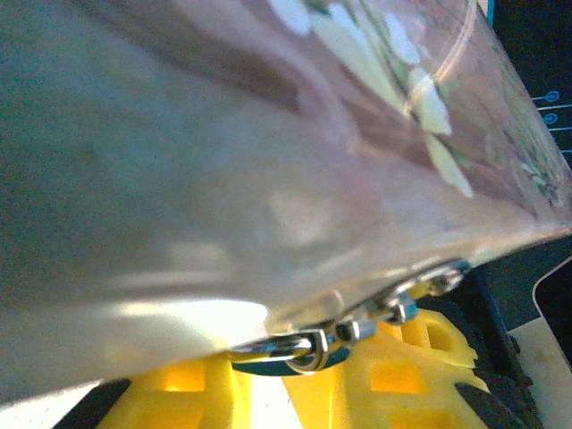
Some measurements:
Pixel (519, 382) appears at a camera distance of 0.127 m.
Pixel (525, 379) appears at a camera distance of 0.131 m.
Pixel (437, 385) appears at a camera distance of 0.060 m.
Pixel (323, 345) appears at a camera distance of 0.068 m.
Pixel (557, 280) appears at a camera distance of 0.120 m.
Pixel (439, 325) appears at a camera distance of 0.128 m.
